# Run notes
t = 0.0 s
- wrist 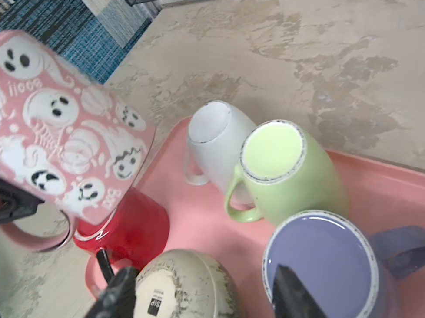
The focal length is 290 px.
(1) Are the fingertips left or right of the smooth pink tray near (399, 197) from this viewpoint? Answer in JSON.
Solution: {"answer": "left"}
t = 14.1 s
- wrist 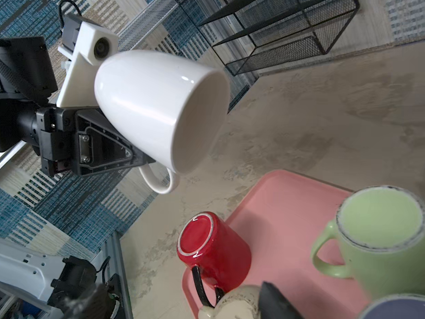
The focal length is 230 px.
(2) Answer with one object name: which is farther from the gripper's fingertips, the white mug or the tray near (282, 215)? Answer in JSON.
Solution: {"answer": "tray"}
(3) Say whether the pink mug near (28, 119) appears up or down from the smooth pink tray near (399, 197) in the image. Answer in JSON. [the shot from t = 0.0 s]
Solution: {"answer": "up"}
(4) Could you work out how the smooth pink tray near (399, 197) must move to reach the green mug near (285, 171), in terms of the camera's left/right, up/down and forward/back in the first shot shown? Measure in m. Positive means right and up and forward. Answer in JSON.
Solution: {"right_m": -0.116, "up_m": 0.029, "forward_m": -0.044}
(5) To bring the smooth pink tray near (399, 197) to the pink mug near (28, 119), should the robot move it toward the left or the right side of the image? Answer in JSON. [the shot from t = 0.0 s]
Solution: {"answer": "left"}
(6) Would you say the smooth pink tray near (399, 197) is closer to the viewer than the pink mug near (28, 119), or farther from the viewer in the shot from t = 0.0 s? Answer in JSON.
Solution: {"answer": "farther"}
